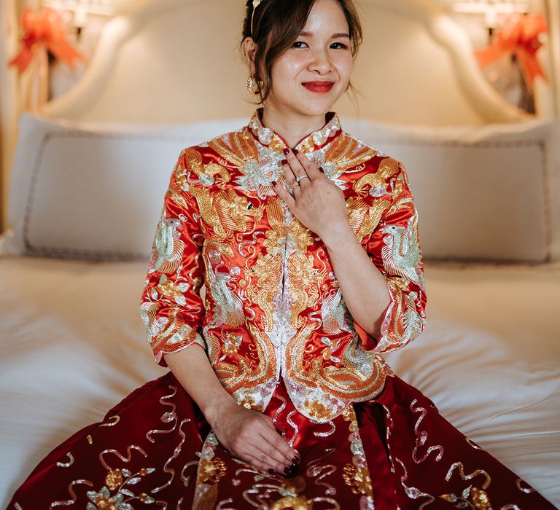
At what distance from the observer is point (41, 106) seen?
113 inches

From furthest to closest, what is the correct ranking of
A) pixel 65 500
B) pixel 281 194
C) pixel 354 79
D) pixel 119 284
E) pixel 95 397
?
pixel 354 79 > pixel 119 284 > pixel 95 397 > pixel 281 194 > pixel 65 500

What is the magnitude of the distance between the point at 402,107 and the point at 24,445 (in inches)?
82.5

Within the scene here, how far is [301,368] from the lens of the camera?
1.15 m

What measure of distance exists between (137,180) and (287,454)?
1.57 m

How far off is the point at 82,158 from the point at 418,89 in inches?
54.0

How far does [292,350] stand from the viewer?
45.2 inches

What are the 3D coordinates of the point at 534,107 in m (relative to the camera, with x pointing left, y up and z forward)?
(-1.05, 0.61, 2.80)

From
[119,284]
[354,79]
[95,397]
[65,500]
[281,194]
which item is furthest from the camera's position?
[354,79]

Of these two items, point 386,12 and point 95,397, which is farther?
point 386,12

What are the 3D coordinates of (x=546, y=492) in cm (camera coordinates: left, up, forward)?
(-42, -37, 107)

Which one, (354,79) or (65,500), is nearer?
(65,500)

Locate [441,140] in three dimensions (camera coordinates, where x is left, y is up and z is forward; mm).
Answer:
(-568, 404, 2402)

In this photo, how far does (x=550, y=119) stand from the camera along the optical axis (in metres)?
2.59

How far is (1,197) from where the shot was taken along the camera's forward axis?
3.00 m

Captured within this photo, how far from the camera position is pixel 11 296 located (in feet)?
6.47

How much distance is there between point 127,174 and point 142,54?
71 cm

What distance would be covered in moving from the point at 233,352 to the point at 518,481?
0.49m

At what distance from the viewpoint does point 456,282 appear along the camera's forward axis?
2.18 meters

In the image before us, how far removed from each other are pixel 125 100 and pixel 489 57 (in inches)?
59.4

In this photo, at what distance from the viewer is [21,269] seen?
2264 millimetres

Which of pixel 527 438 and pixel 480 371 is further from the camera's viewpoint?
pixel 480 371

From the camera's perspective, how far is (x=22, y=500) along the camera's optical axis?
94 cm
